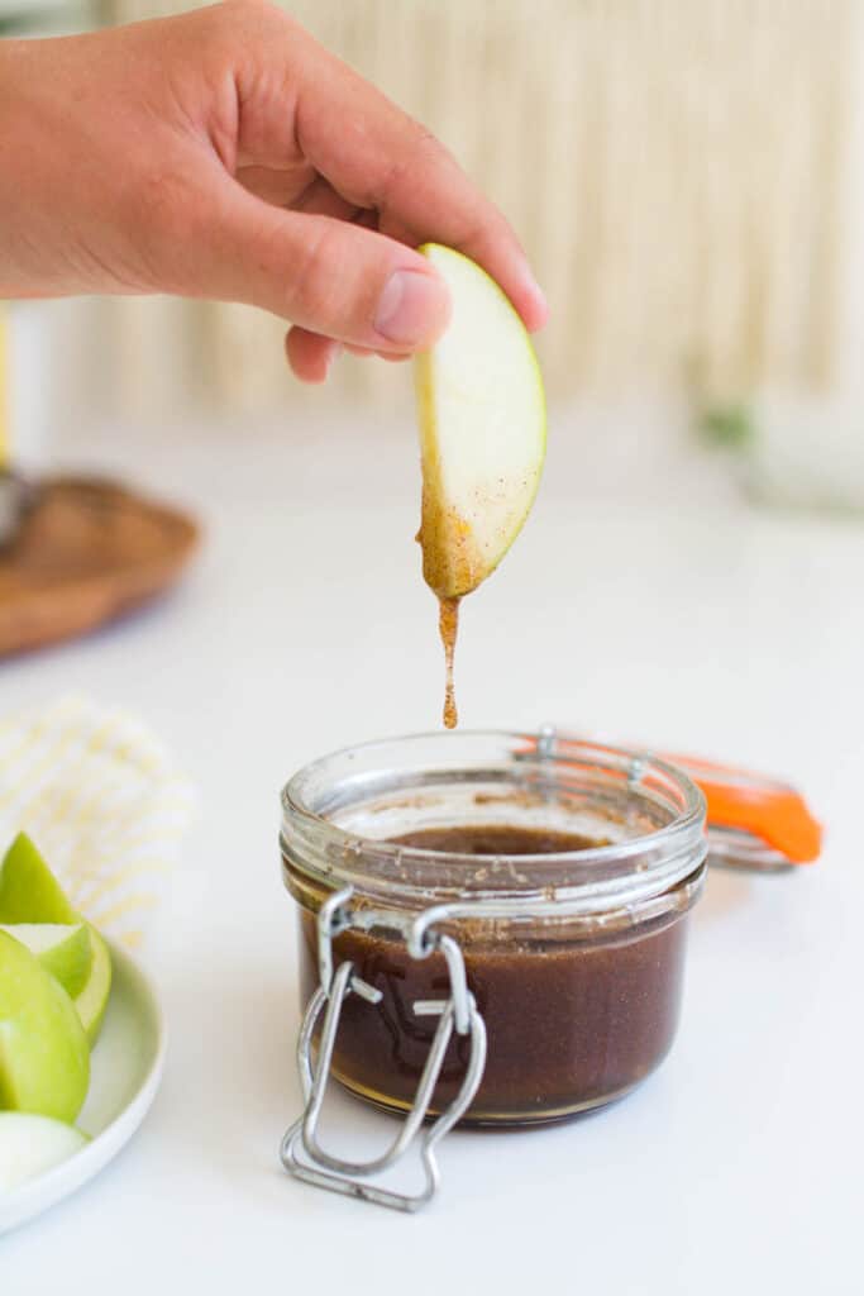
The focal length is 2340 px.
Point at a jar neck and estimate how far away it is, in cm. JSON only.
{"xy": [502, 791], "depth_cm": 57.0}
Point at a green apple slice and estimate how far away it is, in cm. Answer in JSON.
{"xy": [477, 430], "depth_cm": 51.3}
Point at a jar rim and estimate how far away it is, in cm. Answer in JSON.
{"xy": [569, 866], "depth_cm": 47.6}
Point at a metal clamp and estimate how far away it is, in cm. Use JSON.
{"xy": [319, 1071], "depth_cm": 47.8}
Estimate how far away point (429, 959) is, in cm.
47.5
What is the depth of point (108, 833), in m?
0.615
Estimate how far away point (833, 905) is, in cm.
61.5
